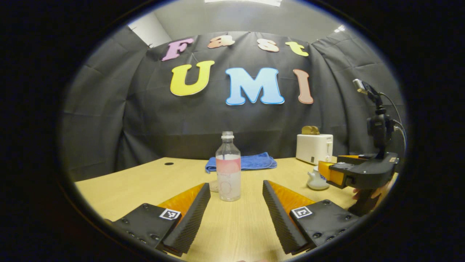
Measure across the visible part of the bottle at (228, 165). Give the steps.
Real size ≈ 5.7 cm
Endpoints: (216, 166), (240, 165)
Size in the image = √((240 − 216)² + (166 − 165)²) = 24 px
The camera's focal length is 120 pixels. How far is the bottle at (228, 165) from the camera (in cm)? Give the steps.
Distance = focal length × real size ÷ size in the image = 120 × 5.7 ÷ 24 = 28.5 cm
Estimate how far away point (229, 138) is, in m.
0.275
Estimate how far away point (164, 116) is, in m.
0.721
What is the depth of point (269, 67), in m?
0.707
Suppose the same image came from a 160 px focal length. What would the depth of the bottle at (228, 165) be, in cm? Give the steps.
Distance = focal length × real size ÷ size in the image = 160 × 5.7 ÷ 24 = 38.0 cm
